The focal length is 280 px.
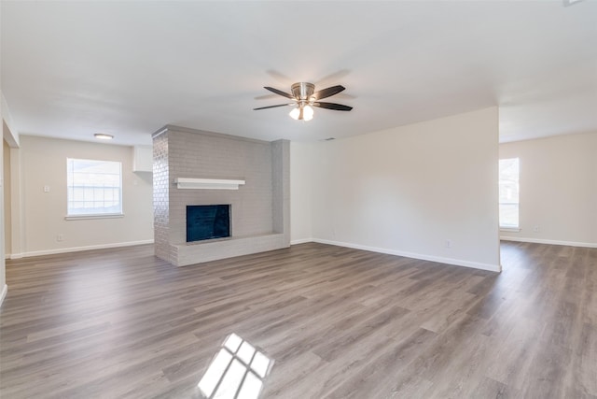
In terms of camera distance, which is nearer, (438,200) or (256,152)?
(438,200)

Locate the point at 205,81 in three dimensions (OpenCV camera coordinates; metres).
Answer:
(-1.03, -1.31, 3.08)

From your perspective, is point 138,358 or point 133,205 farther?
point 133,205

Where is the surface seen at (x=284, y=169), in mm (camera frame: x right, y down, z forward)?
(-330, -682, 6328)

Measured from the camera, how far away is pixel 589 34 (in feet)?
7.27

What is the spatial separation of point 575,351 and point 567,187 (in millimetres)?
5659

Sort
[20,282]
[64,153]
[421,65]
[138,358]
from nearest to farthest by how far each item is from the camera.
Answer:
[138,358] → [421,65] → [20,282] → [64,153]

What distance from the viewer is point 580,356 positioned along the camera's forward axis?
2.02 m

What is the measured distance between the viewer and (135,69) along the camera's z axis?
108 inches

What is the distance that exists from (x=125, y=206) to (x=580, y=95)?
855 cm

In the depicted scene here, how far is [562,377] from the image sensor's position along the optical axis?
1804mm

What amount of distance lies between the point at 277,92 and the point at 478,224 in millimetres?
3695

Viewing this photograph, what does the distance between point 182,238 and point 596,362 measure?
5312 mm

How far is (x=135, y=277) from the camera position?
13.3ft

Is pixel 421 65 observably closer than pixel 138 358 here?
No

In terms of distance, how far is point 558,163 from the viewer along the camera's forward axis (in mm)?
6141

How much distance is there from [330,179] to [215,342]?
4.89 meters

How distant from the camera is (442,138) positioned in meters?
4.68

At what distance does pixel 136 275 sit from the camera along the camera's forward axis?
165 inches

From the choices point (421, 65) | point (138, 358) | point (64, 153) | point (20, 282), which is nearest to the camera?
point (138, 358)

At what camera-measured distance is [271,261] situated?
502 cm

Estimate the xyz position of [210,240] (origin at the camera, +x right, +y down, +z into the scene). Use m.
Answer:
(-1.71, 0.80, 5.37)

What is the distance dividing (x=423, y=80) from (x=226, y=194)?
4.12 meters
